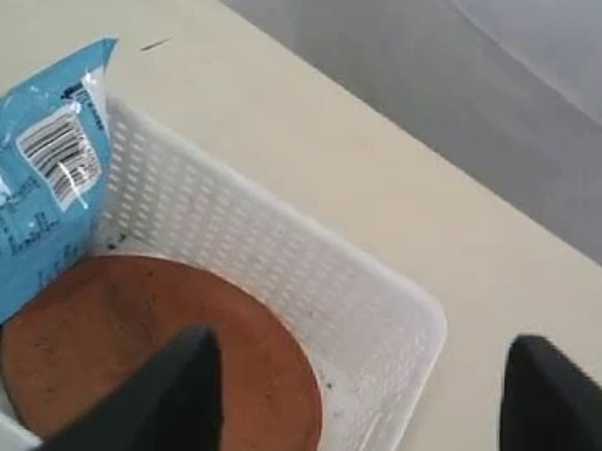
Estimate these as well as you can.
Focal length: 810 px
Work out how much farther the surface at 224,73 lies from the camera than the brown plate located at 121,331 does. Use cm. 15.6 cm
What is the depth separation between the surface at 134,344 and the surface at 138,91, the farther of the two? Use cm. 12.7 cm
Need the closer of the basket located at 247,243 and the surface at 262,43 to the camera. the basket located at 247,243
Does the surface at 458,170 appear deeper in the image than the surface at 574,227? no
The surface at 520,316 closer than 70 cm to the lens? yes
